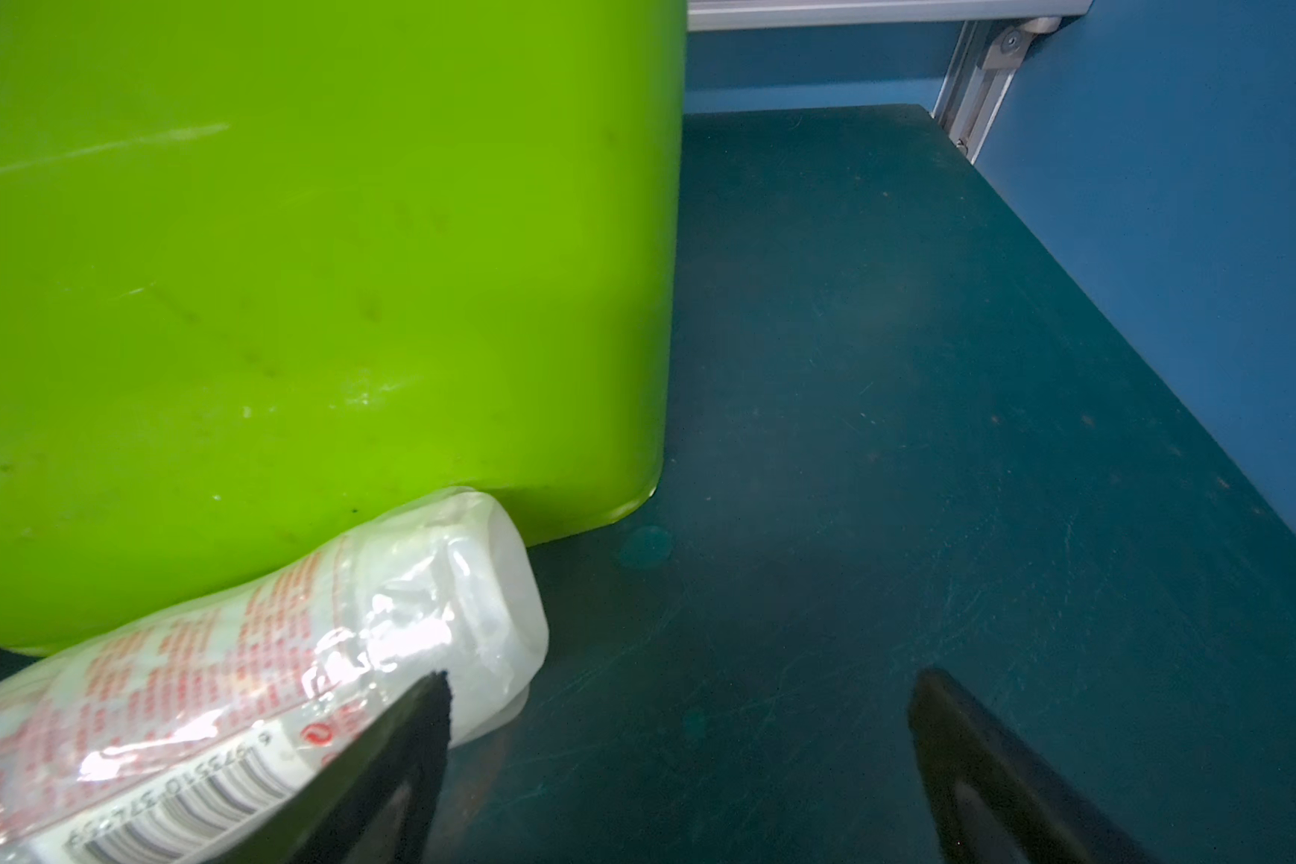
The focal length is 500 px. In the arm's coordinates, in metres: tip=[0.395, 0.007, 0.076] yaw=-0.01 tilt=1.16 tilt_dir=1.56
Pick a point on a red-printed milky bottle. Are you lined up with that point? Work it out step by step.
Red-printed milky bottle: at (264, 672)
Where the gripper would land if lowered straight down: (664, 754)
Offset right in the picture: about -0.080 m
Offset up in the picture: about 0.006 m
Picture right, in the arm's axes = (cos(yaw), sin(yaw)) = (cos(-0.01), sin(-0.01)) = (1.000, -0.010)
Picture up, in the arm's axes = (-sin(yaw), cos(yaw)) = (0.010, 1.000)
Move = offset right * picture right + offset up * picture up = -0.080 * (1.000, -0.010) + 0.006 * (0.010, 1.000) = (-0.080, 0.007) m
Target = tip + move = (0.395, 0.007) + (-0.080, 0.007) = (0.315, 0.014) m
Length of the move = sqrt((-0.080)^2 + 0.007^2) = 0.080 m
Lined up (within 0.02 m)? 0.080 >= 0.02, so no
